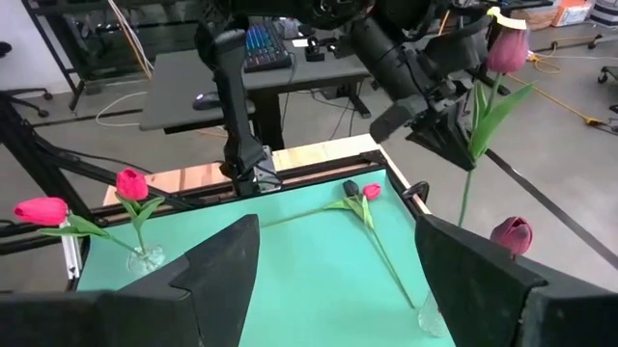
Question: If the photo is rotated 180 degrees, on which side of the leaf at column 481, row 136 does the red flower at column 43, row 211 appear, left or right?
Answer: right

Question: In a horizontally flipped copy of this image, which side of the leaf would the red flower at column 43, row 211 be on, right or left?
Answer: right

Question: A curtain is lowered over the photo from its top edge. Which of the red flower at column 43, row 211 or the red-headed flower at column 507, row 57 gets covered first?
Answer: the red-headed flower

